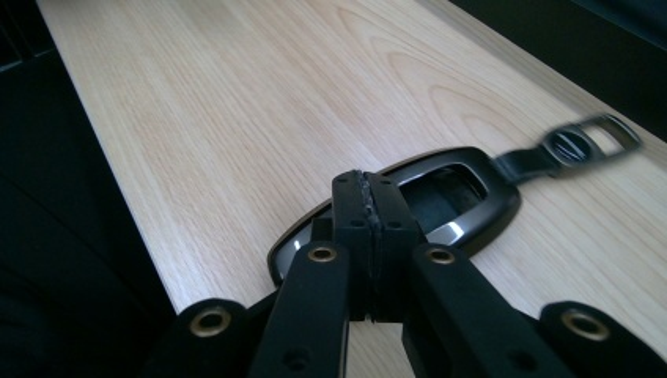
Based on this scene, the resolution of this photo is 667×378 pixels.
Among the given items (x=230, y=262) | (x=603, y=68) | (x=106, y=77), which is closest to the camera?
(x=230, y=262)

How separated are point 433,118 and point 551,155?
0.159 ft

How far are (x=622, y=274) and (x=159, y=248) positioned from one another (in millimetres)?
163

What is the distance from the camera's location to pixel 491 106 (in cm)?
15.5

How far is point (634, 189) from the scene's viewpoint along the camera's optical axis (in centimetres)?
13.2

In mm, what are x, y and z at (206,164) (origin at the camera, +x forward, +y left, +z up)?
(142, 52, 10)

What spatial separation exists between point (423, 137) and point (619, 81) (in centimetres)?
8.6

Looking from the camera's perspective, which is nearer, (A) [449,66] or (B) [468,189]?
(B) [468,189]

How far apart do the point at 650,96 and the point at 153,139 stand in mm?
209

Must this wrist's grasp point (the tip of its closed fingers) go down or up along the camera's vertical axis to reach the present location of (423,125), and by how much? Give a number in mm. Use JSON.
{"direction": "up", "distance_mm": 34}

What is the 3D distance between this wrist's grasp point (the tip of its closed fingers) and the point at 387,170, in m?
0.016

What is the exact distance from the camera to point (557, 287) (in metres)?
0.115

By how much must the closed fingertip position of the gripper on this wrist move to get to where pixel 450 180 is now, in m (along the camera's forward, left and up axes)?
(0.006, -0.032, 0.009)

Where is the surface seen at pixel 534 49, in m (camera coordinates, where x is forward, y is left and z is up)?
(0.167, -0.099, 0.069)

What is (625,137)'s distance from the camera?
144 millimetres

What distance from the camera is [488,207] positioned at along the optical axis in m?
0.117

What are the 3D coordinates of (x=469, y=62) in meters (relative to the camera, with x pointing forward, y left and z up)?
(0.169, -0.068, 0.063)

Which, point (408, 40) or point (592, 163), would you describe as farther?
point (408, 40)

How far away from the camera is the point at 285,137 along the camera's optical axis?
0.148 metres

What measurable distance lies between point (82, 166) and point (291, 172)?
103 mm

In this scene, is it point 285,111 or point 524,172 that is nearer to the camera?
point 524,172

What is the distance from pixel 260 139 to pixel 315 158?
26mm

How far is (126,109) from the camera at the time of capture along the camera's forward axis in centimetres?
15.8

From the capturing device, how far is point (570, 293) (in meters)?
0.113

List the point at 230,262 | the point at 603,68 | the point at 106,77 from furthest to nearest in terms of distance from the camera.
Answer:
the point at 106,77 > the point at 603,68 > the point at 230,262

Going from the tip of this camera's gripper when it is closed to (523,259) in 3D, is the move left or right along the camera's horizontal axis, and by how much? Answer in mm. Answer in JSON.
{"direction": "right", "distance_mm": 58}

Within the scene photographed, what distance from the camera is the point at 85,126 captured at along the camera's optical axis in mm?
167
